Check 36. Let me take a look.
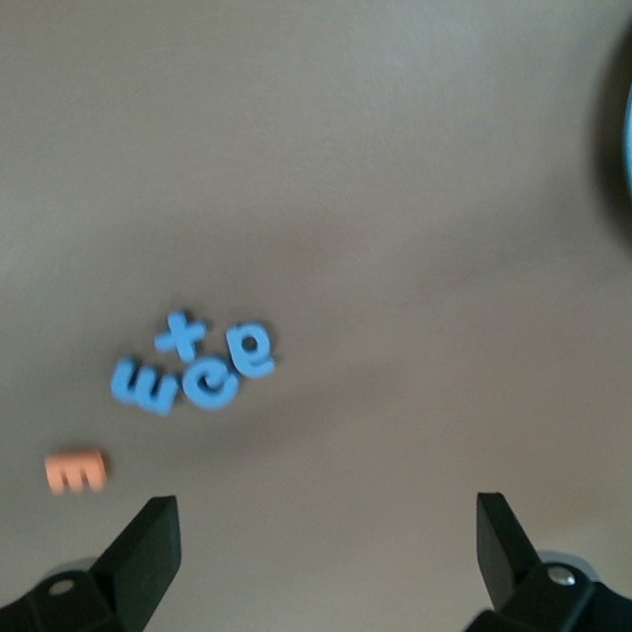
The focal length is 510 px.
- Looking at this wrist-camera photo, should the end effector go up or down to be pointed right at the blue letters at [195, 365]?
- Up, in its own frame.
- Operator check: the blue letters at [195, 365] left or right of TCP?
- The answer is left.
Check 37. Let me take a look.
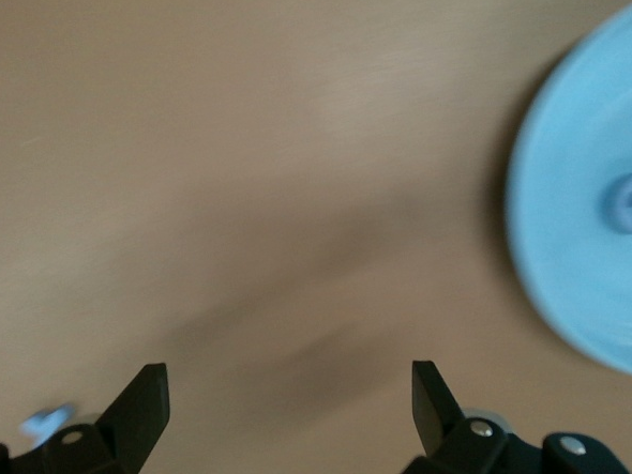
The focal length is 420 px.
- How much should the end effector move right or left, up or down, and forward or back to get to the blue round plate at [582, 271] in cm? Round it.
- Move 16 cm right, 2 cm up and 6 cm forward.
